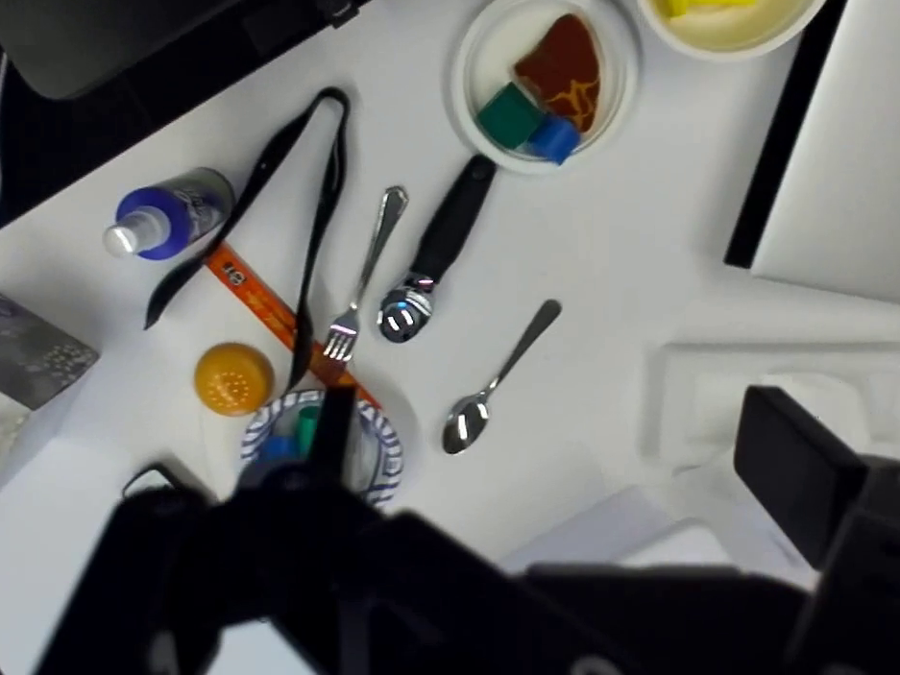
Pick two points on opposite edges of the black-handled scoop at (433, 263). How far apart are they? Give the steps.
True span ≈ 18.3 cm
Opposite edges: (388, 339), (494, 163)
Span in pixels = √((494 − 388)² + (339 − 163)²) = 205 px
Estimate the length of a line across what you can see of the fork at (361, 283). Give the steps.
True span ≈ 17.4 cm
Opposite edges: (334, 360), (397, 186)
Span in pixels = √((397 − 334)² + (360 − 186)²) = 185 px
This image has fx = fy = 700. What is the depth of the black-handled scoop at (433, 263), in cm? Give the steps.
Distance from the camera = focal length × true span ÷ span in pixels = 700 × 18.3 ÷ 205 = 62.5 cm
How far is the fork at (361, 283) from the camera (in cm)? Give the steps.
Distance from the camera = focal length × true span ÷ span in pixels = 700 × 17.4 ÷ 185 = 65.8 cm
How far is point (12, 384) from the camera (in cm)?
54.6
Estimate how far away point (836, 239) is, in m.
0.606
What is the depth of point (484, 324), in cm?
66.2
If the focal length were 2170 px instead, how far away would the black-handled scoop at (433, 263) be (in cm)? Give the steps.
Distance from the camera = focal length × true span ÷ span in pixels = 2170 × 18.3 ÷ 205 = 193.7 cm
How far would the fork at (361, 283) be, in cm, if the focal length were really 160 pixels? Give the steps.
Distance from the camera = focal length × true span ÷ span in pixels = 160 × 17.4 ÷ 185 = 15.0 cm
